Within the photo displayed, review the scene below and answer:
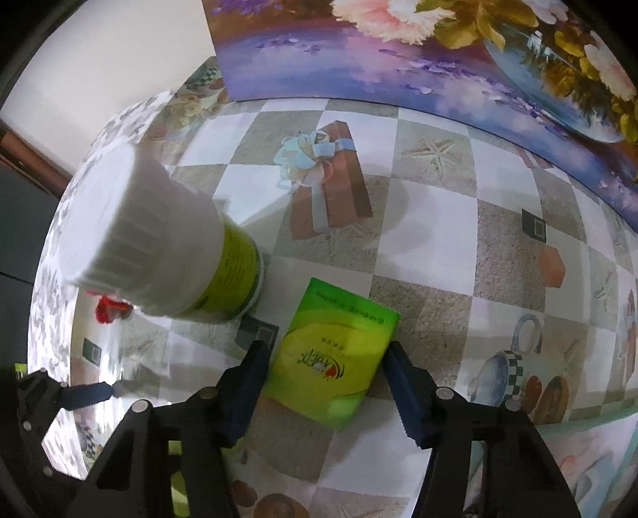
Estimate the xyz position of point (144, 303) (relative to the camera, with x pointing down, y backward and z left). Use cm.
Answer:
(0.8, -7.1, 6.4)

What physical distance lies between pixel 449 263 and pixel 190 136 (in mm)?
252

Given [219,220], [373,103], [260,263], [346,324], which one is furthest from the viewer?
[373,103]

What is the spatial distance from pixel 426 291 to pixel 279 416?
0.363 ft

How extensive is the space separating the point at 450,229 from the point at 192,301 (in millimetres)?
144

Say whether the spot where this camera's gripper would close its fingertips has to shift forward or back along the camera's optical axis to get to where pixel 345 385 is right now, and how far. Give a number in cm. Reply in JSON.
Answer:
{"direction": "back", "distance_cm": 2.6}

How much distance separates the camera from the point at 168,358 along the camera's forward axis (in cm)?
14.1

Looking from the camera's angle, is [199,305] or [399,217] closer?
[199,305]

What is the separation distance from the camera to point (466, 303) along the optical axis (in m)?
0.124

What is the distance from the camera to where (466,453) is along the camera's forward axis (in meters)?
0.047

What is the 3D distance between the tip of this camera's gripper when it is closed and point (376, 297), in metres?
0.039

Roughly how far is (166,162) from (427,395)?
0.868 ft

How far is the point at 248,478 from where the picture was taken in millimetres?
117

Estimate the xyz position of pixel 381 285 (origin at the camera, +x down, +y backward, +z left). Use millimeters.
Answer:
(2, -134, -33)

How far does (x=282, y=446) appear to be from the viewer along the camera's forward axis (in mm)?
121

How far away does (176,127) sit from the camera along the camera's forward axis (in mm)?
184

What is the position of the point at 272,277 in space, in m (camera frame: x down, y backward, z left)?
(-0.002, -0.144, 0.030)

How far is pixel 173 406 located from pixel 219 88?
30.7 cm

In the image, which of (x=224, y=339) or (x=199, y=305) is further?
(x=224, y=339)

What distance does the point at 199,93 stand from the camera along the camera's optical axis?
0.631 feet

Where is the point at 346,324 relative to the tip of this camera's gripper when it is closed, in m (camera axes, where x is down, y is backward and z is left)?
(-0.017, 0.019, -0.010)

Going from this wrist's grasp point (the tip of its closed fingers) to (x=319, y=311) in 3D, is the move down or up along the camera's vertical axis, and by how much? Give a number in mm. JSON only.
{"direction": "up", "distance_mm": 22}

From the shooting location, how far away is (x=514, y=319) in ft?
0.383

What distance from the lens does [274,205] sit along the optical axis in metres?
0.155

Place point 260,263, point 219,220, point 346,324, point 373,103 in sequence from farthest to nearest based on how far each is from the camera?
point 373,103 → point 260,263 → point 346,324 → point 219,220

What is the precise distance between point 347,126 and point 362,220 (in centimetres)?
8.6

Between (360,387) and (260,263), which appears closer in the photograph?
(360,387)
